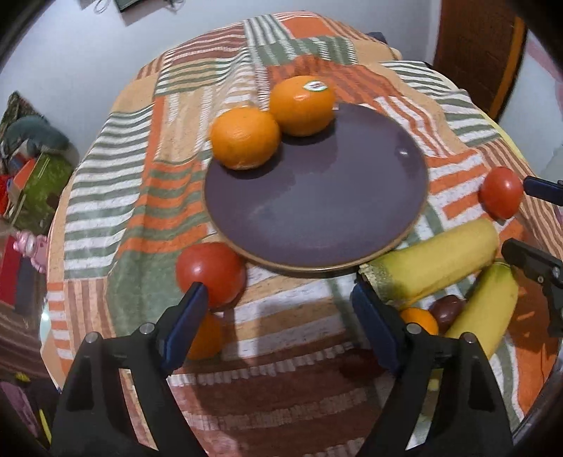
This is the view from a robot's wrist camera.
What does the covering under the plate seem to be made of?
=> Woven fabric
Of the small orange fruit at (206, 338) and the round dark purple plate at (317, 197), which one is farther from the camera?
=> The round dark purple plate.
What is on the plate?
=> Two orange fruits are on the plate, near its edge.
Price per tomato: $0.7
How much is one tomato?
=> $0.7
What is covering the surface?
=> A patterned cloth with stripes in orange, green, white and brown covers it.
